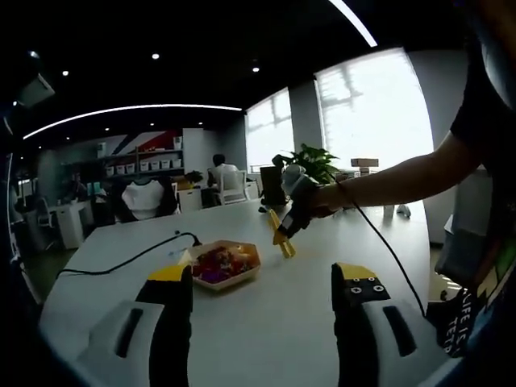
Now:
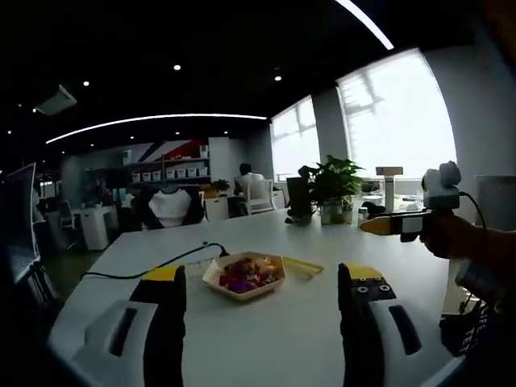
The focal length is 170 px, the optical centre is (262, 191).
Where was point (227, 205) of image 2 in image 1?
[201, 197]
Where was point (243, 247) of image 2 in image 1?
[217, 236]
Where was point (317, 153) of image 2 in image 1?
[291, 144]
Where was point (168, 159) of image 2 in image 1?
[142, 151]
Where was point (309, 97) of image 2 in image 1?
[285, 89]
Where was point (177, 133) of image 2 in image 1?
[152, 124]
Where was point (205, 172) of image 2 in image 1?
[178, 164]
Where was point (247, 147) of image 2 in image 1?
[220, 138]
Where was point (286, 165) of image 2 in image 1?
[259, 157]
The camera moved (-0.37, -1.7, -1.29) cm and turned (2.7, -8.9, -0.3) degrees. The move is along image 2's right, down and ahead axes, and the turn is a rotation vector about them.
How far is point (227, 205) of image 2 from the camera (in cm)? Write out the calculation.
Same point in image 1: (201, 197)
Lens distortion: small
Without the rotation = (201, 197) rotated by (-2.7, 8.9, 0.3) degrees = (229, 204)
Disparity in x = 229 - 227 = 2 px, too small to triangulate
Estimated depth ≈ 299.3 cm
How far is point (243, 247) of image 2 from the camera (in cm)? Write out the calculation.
Same point in image 1: (217, 236)
Lens distortion: small
Without the rotation = (217, 236) rotated by (-2.7, 8.9, 0.3) degrees = (244, 243)
Disparity in y = 243 - 247 = -4 px, too small to triangulate
Estimated depth ≈ 61.8 cm
